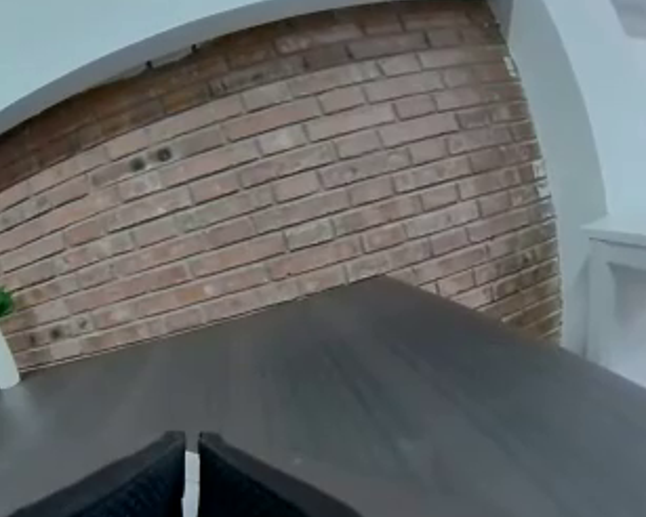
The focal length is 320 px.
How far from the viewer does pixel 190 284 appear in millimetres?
748

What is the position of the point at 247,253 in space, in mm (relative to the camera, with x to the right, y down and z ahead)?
(-184, -14, 780)

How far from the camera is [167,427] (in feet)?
1.146

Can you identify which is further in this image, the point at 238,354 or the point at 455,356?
the point at 238,354

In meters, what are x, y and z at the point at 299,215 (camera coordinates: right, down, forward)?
(-0.055, -0.107, 0.808)

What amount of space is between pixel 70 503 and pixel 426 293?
68.6 centimetres

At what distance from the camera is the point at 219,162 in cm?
74.2

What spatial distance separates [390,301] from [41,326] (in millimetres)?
914

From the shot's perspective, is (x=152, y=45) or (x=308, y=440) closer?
(x=308, y=440)

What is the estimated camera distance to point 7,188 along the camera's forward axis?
57.4 centimetres

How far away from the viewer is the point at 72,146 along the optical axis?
626 millimetres

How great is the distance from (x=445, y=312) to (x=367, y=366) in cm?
19.8

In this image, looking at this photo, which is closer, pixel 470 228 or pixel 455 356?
pixel 455 356

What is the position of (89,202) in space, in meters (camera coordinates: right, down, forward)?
(-0.578, -0.157, 0.655)

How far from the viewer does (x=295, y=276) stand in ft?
2.688

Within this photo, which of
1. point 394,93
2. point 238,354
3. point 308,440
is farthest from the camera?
point 394,93

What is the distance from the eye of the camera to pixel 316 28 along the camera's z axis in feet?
2.557

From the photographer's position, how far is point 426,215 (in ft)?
2.959

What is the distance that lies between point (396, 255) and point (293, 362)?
489 millimetres

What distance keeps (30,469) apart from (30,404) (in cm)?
28.3

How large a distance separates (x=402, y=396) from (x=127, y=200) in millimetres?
723

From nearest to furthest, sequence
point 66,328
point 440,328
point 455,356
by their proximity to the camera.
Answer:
point 455,356 → point 440,328 → point 66,328

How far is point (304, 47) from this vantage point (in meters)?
0.775
